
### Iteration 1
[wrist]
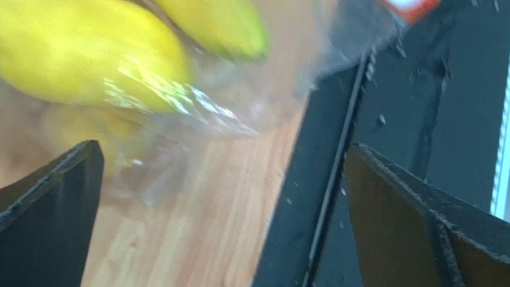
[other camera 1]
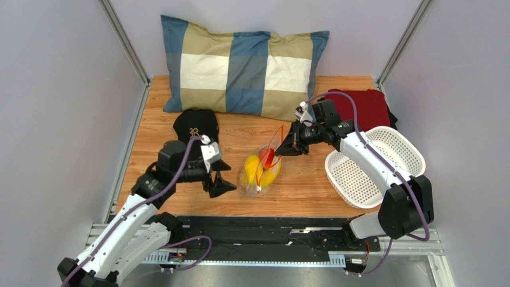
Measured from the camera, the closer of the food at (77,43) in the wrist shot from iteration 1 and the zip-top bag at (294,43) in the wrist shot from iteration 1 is the food.
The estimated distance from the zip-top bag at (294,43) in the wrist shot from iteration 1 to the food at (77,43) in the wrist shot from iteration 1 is 19.5 centimeters.

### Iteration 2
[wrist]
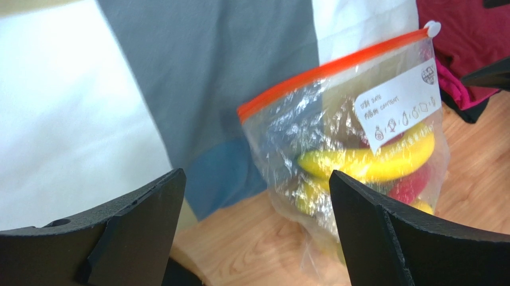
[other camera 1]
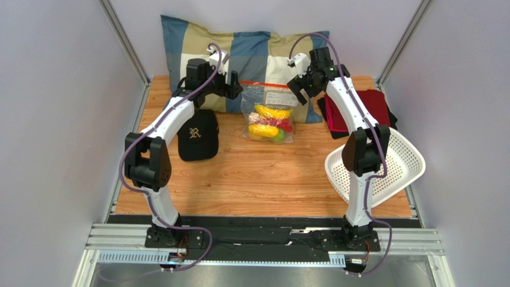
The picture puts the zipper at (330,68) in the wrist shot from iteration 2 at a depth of 24.5 centimeters.
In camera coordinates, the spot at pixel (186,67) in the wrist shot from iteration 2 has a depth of 18.1 centimeters.
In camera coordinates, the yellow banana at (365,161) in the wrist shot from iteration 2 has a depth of 25.2 centimeters.
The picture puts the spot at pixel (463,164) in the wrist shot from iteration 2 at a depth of 41.6 centimeters.
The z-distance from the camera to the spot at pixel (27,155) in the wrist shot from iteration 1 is 32.5 centimeters.
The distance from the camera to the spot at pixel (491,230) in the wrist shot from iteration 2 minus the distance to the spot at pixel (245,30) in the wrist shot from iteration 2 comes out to 19.0 centimeters.
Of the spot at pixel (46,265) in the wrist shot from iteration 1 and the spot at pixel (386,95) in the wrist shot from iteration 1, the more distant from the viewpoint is the spot at pixel (386,95) in the wrist shot from iteration 1.
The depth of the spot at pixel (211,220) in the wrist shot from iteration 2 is 34.0 centimeters.
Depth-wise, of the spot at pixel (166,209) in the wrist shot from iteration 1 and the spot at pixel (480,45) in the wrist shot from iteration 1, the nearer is the spot at pixel (166,209) in the wrist shot from iteration 1.
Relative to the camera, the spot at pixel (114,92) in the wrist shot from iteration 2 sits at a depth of 17.0 centimeters.
